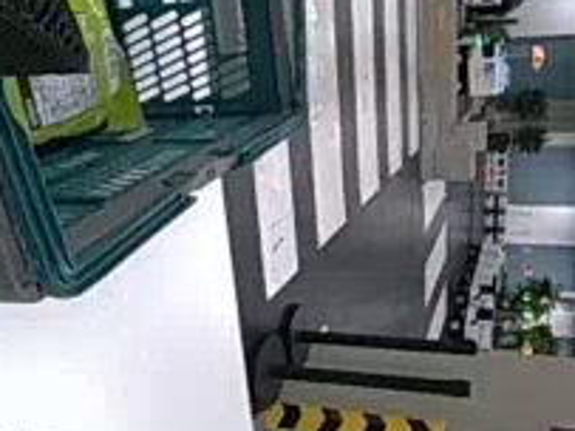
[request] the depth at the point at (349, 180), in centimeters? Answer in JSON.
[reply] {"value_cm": 393.6}
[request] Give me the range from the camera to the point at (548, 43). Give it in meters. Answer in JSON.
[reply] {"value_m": 13.250}
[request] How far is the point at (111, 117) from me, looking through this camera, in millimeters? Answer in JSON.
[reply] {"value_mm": 434}
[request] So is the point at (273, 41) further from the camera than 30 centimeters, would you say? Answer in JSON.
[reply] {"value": true}
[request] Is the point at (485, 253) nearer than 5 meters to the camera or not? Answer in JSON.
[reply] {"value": false}
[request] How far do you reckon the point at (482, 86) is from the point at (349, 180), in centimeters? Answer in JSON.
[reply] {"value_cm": 573.3}
